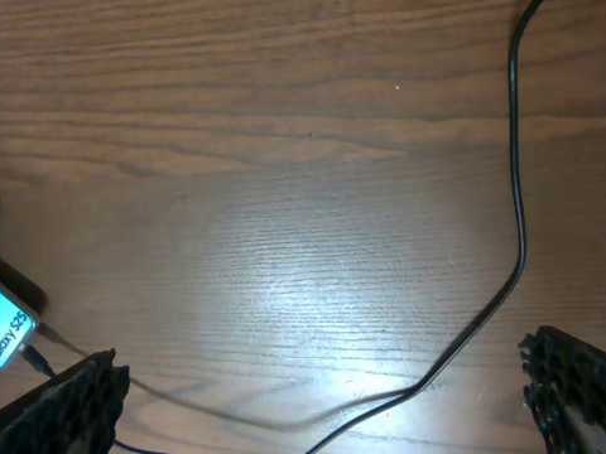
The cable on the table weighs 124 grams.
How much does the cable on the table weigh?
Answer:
The cable weighs 124 grams.
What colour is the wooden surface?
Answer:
The wooden surface is brown.
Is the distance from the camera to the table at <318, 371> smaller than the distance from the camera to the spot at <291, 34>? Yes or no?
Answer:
No
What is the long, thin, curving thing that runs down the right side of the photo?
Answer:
It is a cable.
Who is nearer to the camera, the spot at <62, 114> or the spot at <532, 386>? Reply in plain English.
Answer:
The spot at <532, 386> is in front.
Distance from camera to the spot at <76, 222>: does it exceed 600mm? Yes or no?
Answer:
No
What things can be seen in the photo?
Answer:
Wooden table, cable, device with a lit screen, black gripper fingers
